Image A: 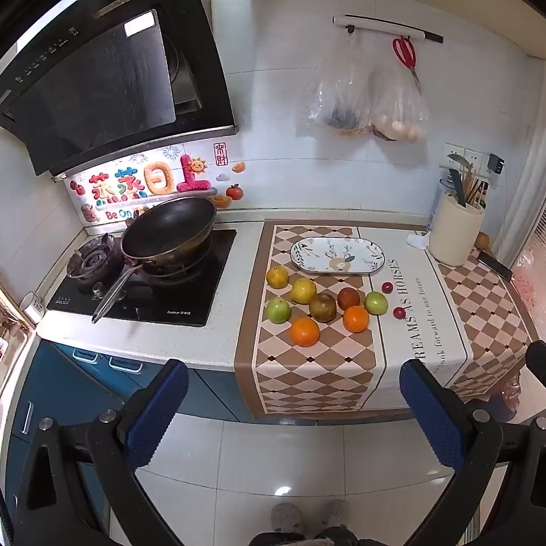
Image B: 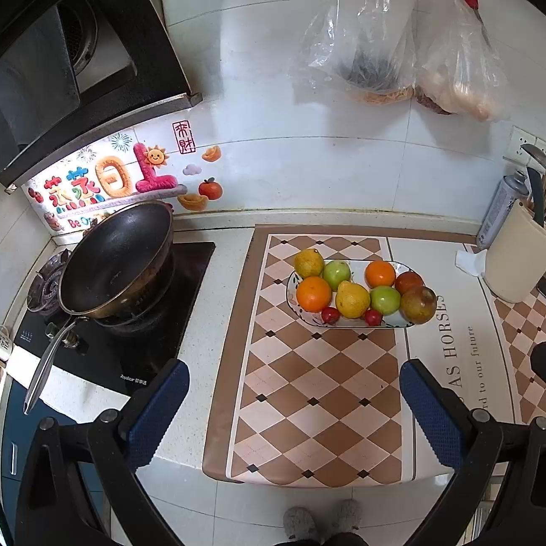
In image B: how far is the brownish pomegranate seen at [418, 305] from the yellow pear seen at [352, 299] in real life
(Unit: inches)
4.4 inches
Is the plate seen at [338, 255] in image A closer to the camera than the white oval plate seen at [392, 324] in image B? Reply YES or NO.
NO
